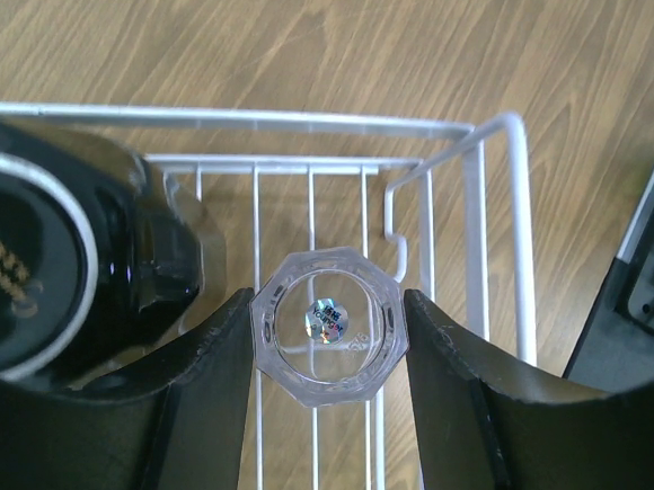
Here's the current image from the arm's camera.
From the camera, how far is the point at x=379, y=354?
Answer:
Around 131 millimetres.
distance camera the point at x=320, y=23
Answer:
Around 264 millimetres.
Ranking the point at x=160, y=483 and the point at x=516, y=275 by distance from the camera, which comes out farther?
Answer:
The point at x=516, y=275.
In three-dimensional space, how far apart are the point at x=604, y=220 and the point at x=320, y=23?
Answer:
Around 223 millimetres.
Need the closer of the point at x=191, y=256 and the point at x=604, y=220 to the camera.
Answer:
The point at x=191, y=256.
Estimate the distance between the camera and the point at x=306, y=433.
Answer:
Around 249 millimetres.
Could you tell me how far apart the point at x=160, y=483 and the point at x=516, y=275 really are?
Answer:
Around 101 millimetres.
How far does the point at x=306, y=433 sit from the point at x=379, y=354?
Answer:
Around 142 millimetres.
